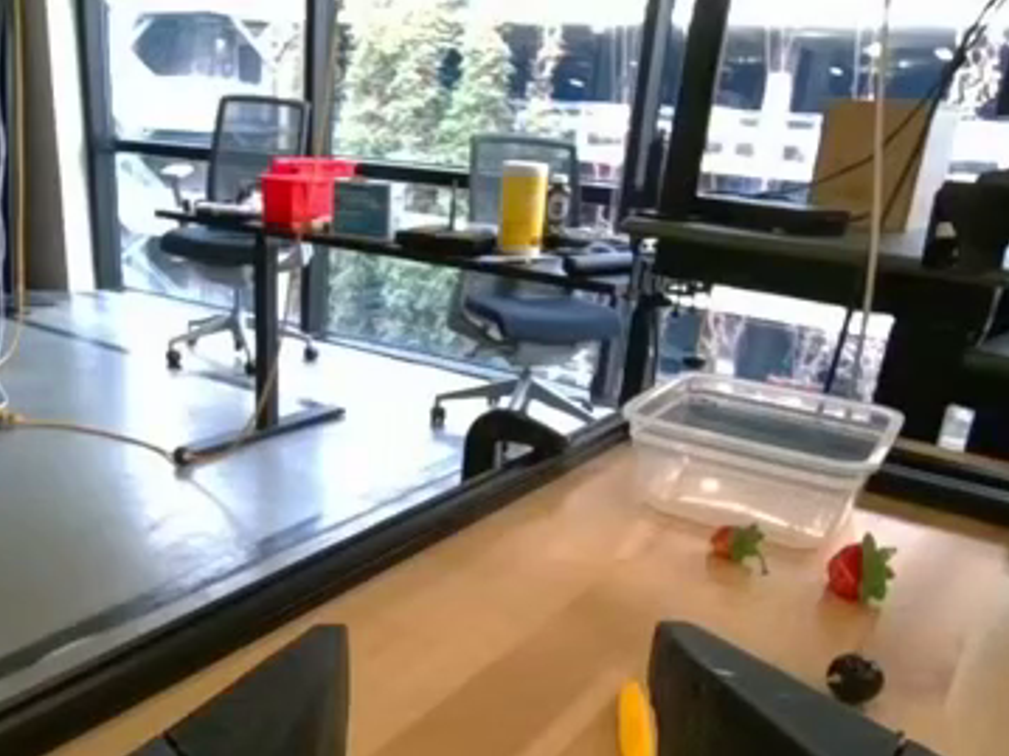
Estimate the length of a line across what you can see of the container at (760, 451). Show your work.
Physical span ≈ 14.7 cm
Edges: (634, 435), (865, 483)
Span in the image = sqrt((865 - 634)^2 + (483 - 435)^2) = 236 px
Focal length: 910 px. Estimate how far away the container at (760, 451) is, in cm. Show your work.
Distance from the camera = focal length * physical span / span in the image = 910 * 14.7 / 236 = 56.7 cm
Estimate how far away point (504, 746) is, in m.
0.393
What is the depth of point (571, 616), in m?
0.500
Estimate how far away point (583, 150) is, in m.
3.402
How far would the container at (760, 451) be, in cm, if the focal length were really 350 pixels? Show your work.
Distance from the camera = focal length * physical span / span in the image = 350 * 14.7 / 236 = 21.8 cm
